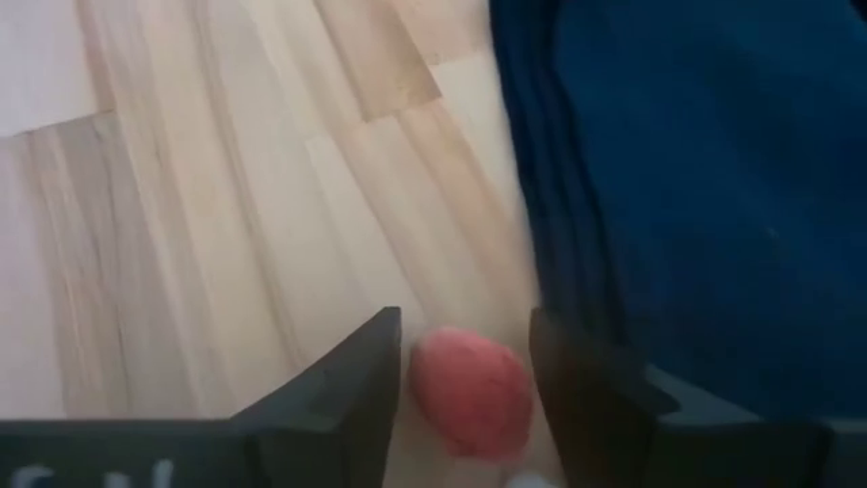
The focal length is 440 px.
I need to point straight at the toy fruit at pixel [470, 396]. How much left/right, how much up/down, in millimetres? Translate 2mm to the left and 3mm down.
